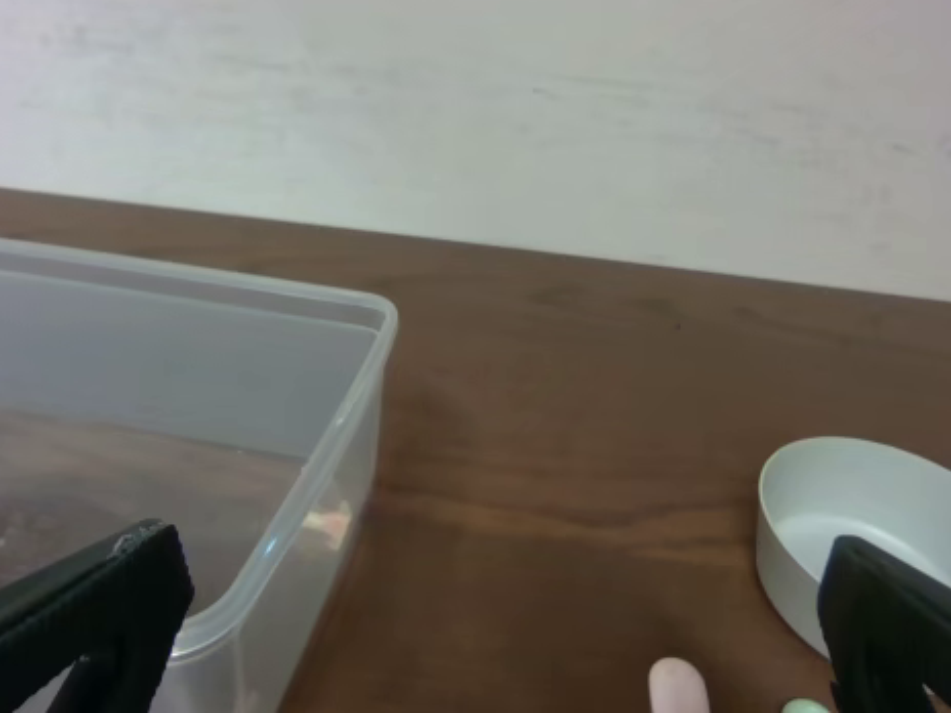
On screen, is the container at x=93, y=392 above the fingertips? Yes.
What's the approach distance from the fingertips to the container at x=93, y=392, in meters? 0.236 meters or so.
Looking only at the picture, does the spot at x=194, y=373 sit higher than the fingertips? Yes.
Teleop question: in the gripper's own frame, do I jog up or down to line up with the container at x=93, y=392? Move down.
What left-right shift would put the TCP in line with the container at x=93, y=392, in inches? I'd say 8.5 inches to the left.
